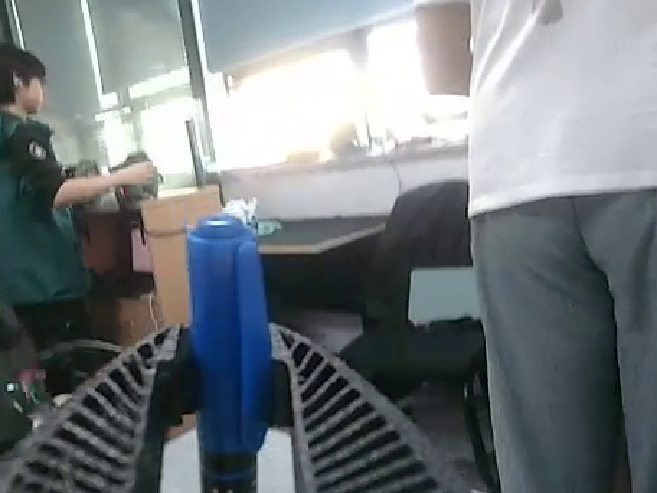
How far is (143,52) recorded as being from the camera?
2.886 m

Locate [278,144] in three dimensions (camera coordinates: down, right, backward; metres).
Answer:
(-0.398, -0.194, -2.552)

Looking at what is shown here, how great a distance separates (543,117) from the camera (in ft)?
2.133

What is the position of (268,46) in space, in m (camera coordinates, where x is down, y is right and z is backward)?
(-0.744, -0.223, -2.431)

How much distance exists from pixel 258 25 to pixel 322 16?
0.924ft

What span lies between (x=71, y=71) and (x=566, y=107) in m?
2.754

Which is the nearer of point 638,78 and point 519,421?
point 638,78

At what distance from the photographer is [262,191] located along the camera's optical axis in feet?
8.425

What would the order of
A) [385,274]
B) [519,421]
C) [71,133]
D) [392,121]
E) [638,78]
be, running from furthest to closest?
[71,133] → [392,121] → [385,274] → [519,421] → [638,78]

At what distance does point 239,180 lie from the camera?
103.42 inches

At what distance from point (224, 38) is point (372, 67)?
0.646 m

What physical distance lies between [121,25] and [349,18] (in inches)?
48.16

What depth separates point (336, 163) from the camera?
2371 millimetres

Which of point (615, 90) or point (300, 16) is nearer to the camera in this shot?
point (615, 90)

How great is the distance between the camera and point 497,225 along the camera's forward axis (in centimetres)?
70.5

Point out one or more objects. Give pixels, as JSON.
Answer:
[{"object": "marker", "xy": [229, 340]}]

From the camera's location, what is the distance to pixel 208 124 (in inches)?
106.33

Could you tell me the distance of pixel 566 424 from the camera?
28.24 inches
